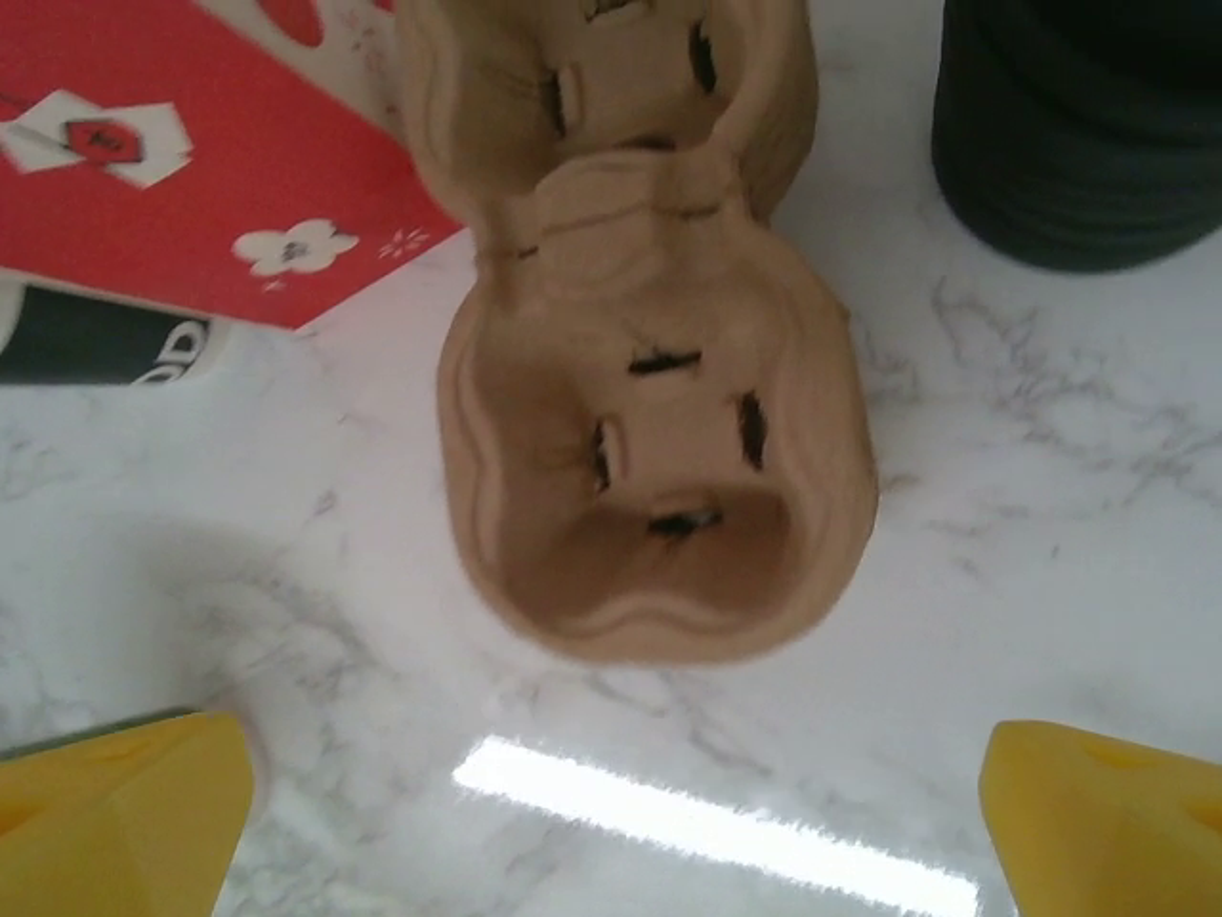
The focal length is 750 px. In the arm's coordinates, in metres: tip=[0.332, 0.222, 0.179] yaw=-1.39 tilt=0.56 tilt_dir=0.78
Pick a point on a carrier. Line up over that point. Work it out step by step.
Carrier: pixel (650, 459)
Where the gripper would land: (741, 632)
Error right in the image ≈ -0.033 m
Error up in the image ≈ 0.042 m
Image right, in the arm's axes = (cos(yaw), sin(yaw)) = (cos(-1.39), sin(-1.39)) = (0.180, -0.984)
Image up, in the arm's axes = (-sin(yaw), cos(yaw)) = (0.984, 0.180)
Move = error right × image right + error up × image up = -0.033 × (0.180, -0.984) + 0.042 × (0.984, 0.180) = (0.035, 0.040) m
New position = tip + move = (0.332, 0.222) + (0.035, 0.040) = (0.367, 0.262) m
Distance to move = √(0.035² + 0.040²) = 0.053 m
Lined up before the move (within 0.02 m)? 0.053 ≥ 0.02, so no
